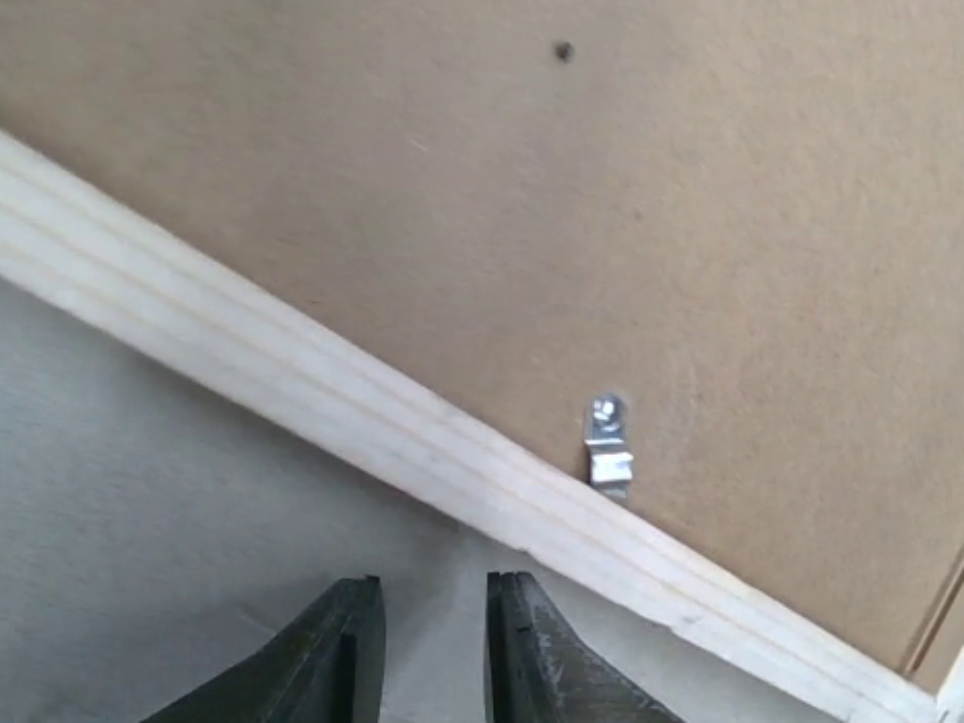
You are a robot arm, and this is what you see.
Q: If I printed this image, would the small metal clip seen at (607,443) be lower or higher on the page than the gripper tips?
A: In the image, the small metal clip seen at (607,443) appears higher than the gripper tips.
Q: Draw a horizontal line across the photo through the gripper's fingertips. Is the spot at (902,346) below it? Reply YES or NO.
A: NO.
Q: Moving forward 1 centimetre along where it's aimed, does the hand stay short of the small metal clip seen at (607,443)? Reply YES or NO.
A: YES
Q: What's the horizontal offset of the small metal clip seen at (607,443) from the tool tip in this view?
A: It's 30 millimetres right.
